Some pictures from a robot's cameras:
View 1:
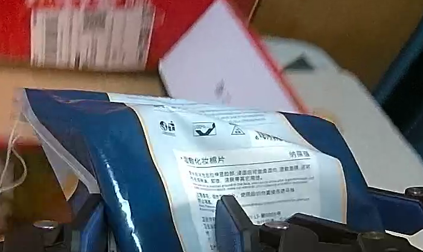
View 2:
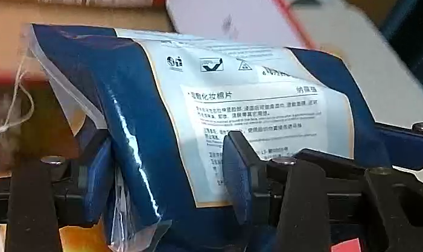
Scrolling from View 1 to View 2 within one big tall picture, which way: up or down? down
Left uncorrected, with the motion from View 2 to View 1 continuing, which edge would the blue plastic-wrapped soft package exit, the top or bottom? bottom
